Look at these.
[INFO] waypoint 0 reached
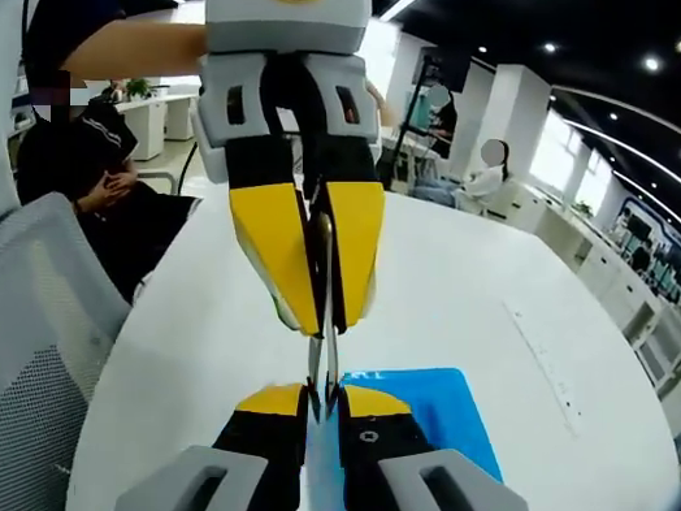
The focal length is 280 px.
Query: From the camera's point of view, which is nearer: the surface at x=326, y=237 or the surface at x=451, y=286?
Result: The surface at x=326, y=237 sits closer.
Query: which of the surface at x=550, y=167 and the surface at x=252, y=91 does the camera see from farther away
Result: Probably the surface at x=550, y=167.
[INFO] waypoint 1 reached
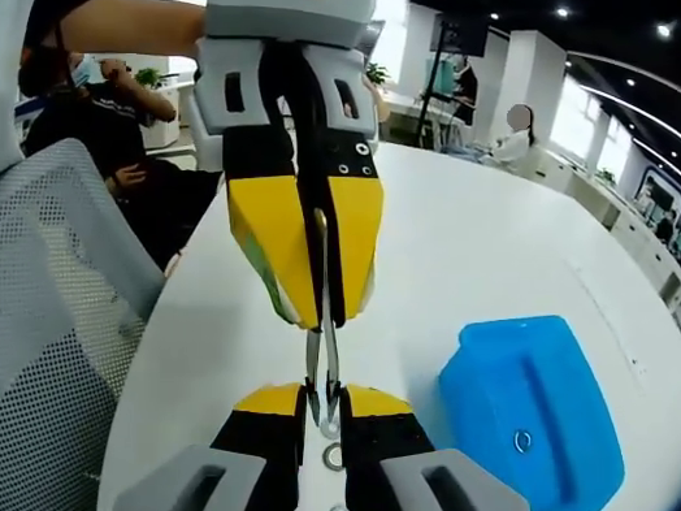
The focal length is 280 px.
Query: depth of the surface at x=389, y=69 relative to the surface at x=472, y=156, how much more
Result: Depth difference is 129.0 centimetres.
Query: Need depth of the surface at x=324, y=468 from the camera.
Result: Approximately 12.4 centimetres.
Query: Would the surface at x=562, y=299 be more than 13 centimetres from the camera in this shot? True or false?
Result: true
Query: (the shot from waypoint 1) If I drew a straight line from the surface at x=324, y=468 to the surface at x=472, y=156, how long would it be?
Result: I get 230.3 centimetres.
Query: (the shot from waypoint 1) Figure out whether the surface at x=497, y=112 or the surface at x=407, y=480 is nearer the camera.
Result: The surface at x=407, y=480 sits closer.
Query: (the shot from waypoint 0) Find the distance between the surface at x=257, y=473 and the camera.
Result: Approximately 4.6 centimetres.
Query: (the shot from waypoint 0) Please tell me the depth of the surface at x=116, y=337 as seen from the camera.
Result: The depth is 22.3 centimetres.
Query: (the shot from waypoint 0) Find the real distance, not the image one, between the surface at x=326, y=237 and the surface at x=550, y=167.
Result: Straight line: 523.7 centimetres.
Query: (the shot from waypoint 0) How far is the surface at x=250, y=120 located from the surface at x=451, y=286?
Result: About 43.9 centimetres.
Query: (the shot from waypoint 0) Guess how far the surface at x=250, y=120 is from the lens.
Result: The surface at x=250, y=120 sits about 8.9 centimetres away.
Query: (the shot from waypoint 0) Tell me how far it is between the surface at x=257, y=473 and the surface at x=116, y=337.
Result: Roughly 29.6 centimetres in a straight line.
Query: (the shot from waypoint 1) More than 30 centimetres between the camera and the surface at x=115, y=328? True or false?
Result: false
